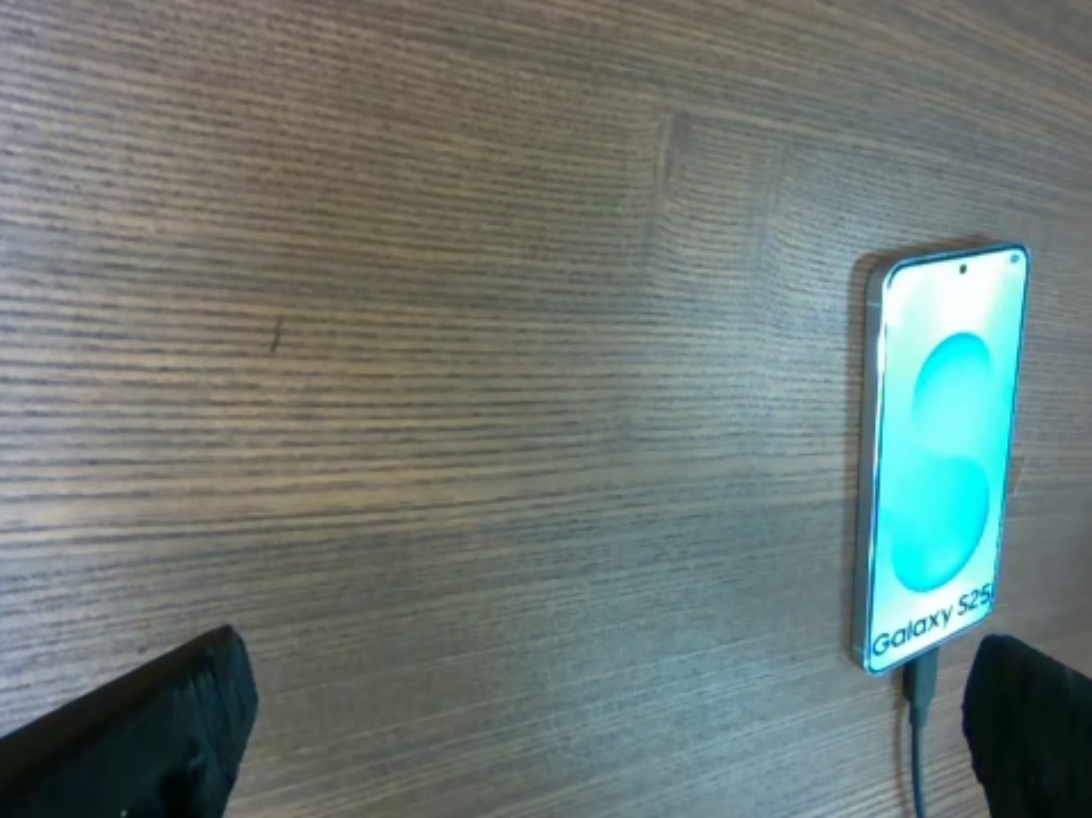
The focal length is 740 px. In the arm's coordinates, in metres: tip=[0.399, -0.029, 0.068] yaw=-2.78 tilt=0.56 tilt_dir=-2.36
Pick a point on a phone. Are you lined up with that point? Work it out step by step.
Phone: pixel (947, 301)
Going straight down, the gripper lands at: (430, 481)
Error right in the picture ≈ 0.163 m
Error up in the picture ≈ 0.035 m
Picture right, in the arm's axes = (cos(yaw), sin(yaw)) = (cos(-2.78), sin(-2.78)) = (-0.935, -0.354)
Picture up, in the arm's axes = (-sin(yaw), cos(yaw)) = (0.354, -0.935)
Move = error right * picture right + error up * picture up = 0.163 * (-0.935, -0.354) + 0.035 * (0.354, -0.935) = (-0.140, -0.090) m
Goal = tip + move = (0.399, -0.029) + (-0.140, -0.090) = (0.259, -0.119) m
Distance to move = sqrt((-0.140)^2 + (-0.090)^2) = 0.166 m
Lined up (within 0.02 m)? 0.166 >= 0.02, so no
